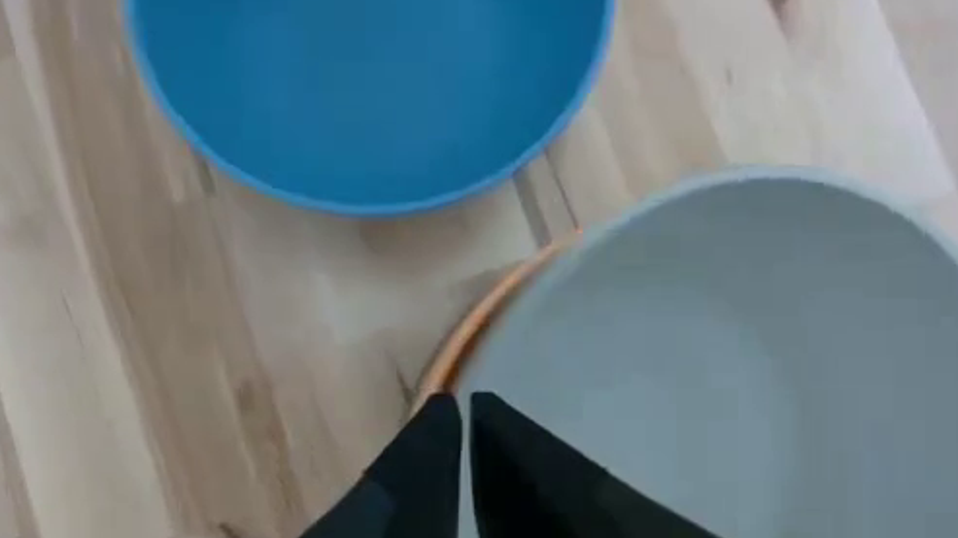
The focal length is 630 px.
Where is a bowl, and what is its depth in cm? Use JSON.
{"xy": [368, 78], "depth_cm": 24.9}
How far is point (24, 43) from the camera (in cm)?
26.1
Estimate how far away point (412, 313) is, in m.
0.253
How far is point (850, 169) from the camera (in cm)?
26.1
